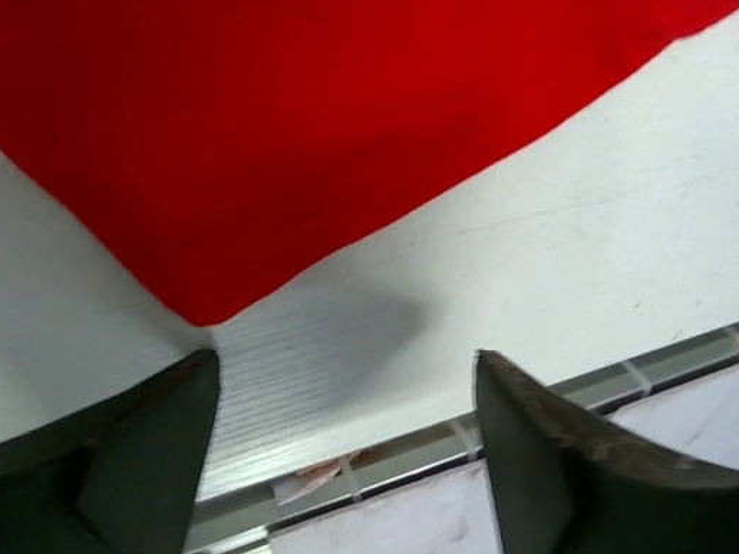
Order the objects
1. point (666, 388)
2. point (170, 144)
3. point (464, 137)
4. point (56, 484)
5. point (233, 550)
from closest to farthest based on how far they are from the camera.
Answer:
point (56, 484) → point (170, 144) → point (464, 137) → point (233, 550) → point (666, 388)

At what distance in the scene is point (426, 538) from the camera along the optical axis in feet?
0.918

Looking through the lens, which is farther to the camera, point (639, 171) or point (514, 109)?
point (639, 171)

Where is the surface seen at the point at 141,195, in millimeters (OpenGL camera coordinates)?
(-45, 16, -111)

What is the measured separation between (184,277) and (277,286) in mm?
23

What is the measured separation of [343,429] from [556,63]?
5.18 inches

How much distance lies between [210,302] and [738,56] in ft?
0.495

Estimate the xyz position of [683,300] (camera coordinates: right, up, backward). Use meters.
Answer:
(0.128, -0.010, -0.228)

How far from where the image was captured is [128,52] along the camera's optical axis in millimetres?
94

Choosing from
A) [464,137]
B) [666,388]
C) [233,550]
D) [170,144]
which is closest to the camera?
[170,144]

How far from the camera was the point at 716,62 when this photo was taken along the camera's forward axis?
0.149m

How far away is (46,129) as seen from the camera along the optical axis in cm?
9.7

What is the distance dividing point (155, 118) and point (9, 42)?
0.95 inches

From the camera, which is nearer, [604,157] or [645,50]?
[645,50]

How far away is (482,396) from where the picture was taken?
13.7 centimetres

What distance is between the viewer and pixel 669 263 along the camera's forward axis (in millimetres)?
205

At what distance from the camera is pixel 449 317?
0.578 ft

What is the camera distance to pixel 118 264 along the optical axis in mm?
120

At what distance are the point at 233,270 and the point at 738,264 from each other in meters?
0.204

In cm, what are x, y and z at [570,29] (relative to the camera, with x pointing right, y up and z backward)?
(4.3, 5.4, -12.4)

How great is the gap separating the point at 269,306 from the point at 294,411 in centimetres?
4.8

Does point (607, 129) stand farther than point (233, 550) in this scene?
No

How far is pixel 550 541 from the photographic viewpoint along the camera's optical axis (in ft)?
0.283
